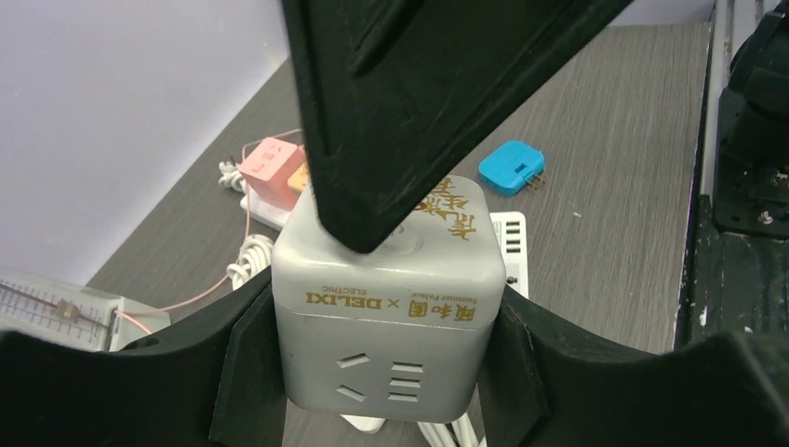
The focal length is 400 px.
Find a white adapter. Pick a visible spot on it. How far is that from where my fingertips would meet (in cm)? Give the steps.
Where the fingertips would meet: at (385, 274), depth: about 14.9 cm
White adapter: at (387, 312), depth: about 9.3 cm
Forward = object depth - fingertip depth = 9.3 - 14.9 = -5.6 cm
Right of the fingertips: about 0.2 cm
Down from the fingertips: about 0.2 cm
Straight-line distance = sqrt(forward^2 + right^2 + down^2) = sqrt((-5.6)^2 + 0.2^2 + 0.2^2) = 5.6 cm
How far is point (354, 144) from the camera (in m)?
0.073
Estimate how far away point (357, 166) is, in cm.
7.4
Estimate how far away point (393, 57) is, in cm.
6.5
